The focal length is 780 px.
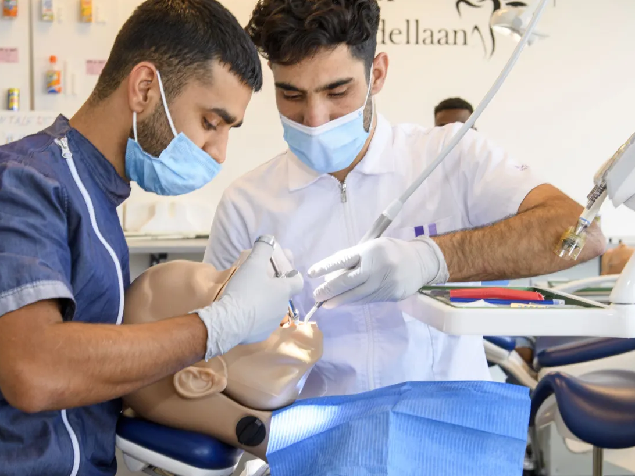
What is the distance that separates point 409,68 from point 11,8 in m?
2.36

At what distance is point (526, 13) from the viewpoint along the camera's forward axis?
81.0 inches

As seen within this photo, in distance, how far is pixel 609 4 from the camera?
16.4ft

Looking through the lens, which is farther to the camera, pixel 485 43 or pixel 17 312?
pixel 485 43

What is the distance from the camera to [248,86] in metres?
1.45

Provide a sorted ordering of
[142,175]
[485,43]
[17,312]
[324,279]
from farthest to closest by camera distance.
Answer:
[485,43], [324,279], [142,175], [17,312]

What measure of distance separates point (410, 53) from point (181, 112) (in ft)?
12.2

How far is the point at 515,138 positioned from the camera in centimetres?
498

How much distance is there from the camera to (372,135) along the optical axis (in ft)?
5.92

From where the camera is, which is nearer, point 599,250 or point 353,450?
point 353,450

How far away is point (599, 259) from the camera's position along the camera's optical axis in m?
4.61

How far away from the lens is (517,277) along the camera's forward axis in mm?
1542

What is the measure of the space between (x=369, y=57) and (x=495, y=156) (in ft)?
1.19

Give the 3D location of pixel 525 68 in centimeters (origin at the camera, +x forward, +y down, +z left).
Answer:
(497, -109, -133)

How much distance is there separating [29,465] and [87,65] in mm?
3726

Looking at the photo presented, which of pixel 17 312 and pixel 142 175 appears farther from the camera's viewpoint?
pixel 142 175

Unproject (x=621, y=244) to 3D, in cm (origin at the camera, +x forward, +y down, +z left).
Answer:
(389, 3, -153)

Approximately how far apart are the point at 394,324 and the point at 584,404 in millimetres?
782

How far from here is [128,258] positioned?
1.43 metres

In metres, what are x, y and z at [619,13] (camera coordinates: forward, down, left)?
(5.02, -1.45, -1.95)

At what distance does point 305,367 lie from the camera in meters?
1.43

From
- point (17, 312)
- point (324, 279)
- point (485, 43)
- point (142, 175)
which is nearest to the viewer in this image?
point (17, 312)

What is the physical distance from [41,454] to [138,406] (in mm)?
223
